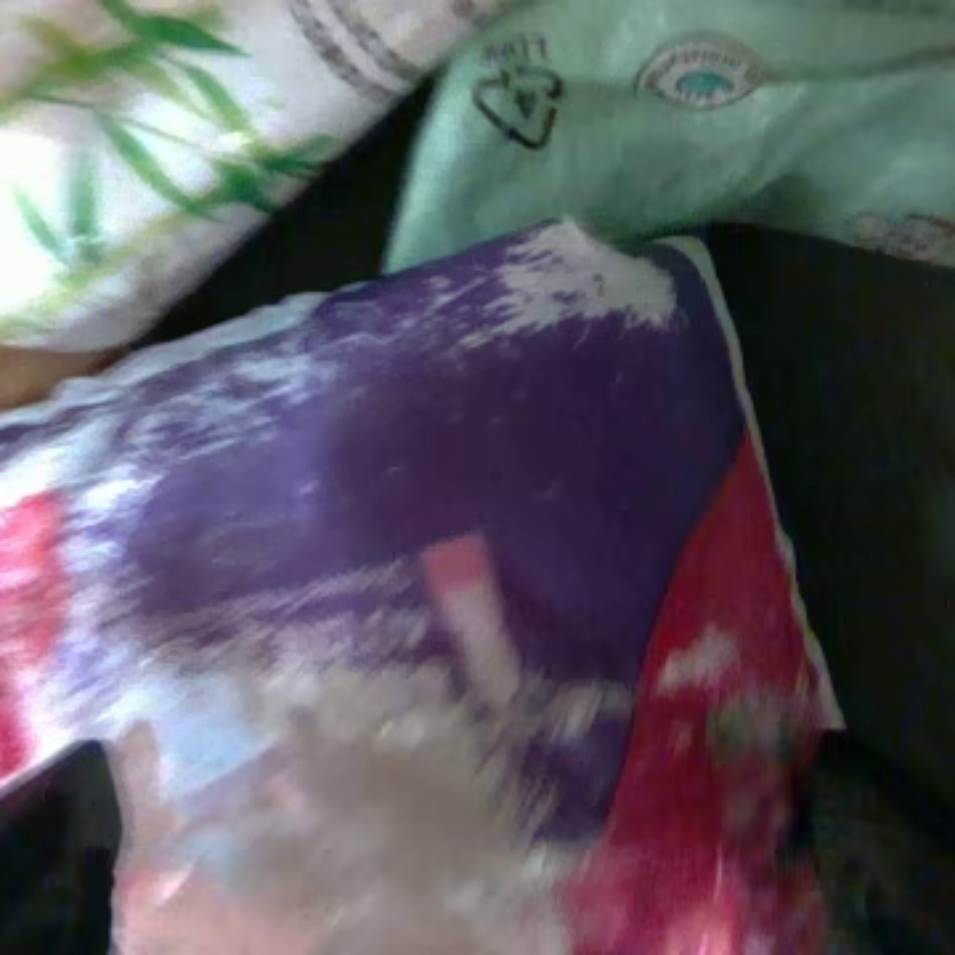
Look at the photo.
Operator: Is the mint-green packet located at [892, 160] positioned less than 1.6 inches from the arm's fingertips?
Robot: Nope
